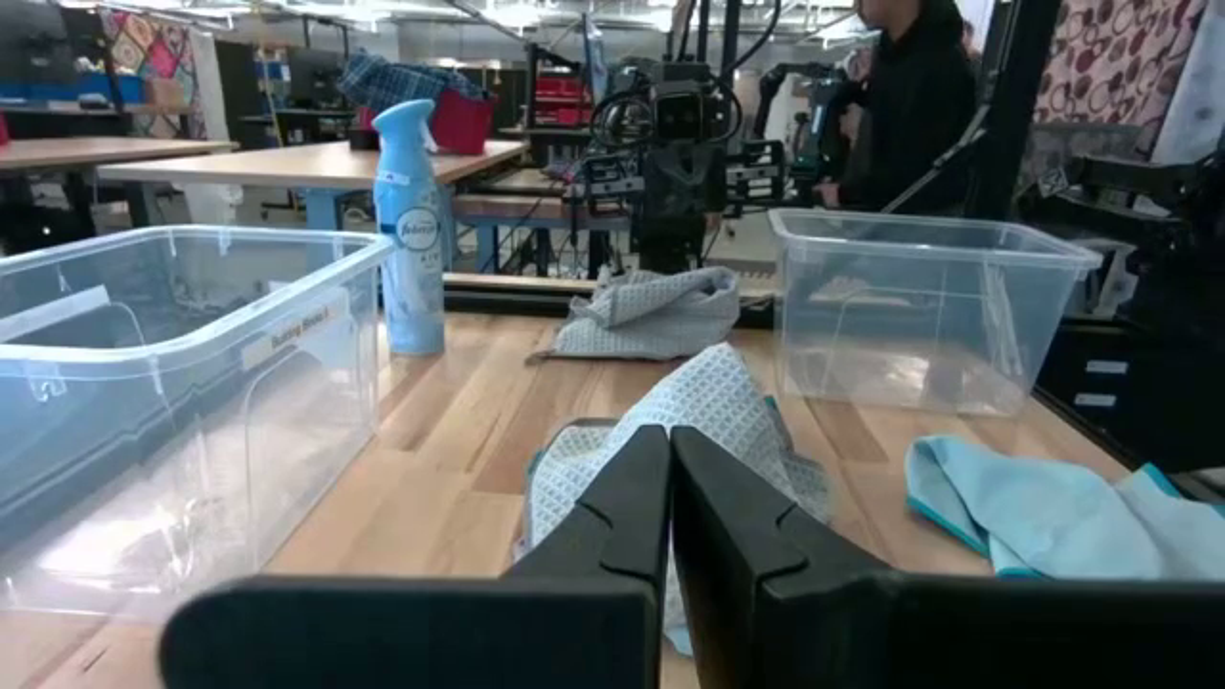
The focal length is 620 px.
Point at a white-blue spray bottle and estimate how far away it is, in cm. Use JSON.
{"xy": [406, 190], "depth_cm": 58.0}
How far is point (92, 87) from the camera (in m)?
3.819
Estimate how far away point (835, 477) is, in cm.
45.1
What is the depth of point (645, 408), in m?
0.379
